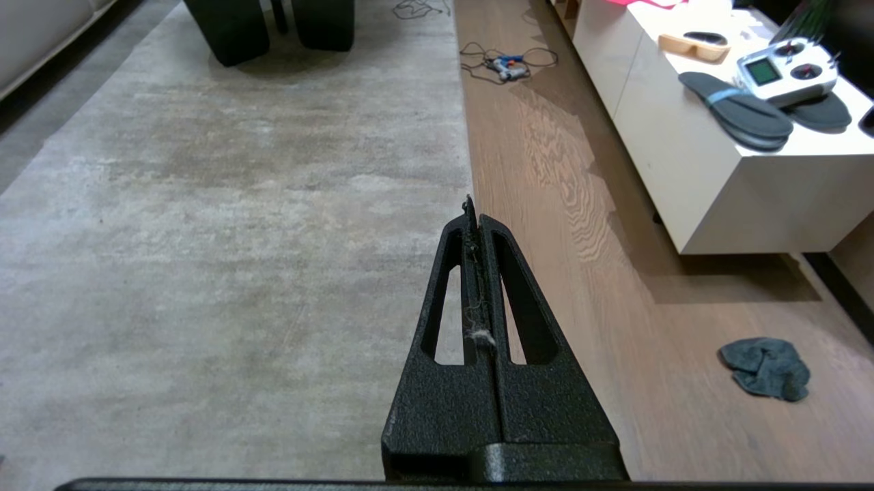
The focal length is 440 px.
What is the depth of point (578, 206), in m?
1.308
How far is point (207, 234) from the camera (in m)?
1.206
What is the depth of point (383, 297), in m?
1.082
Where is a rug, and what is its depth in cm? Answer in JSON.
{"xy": [229, 209], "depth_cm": 127.0}
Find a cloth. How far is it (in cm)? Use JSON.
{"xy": [772, 374], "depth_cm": 92.0}
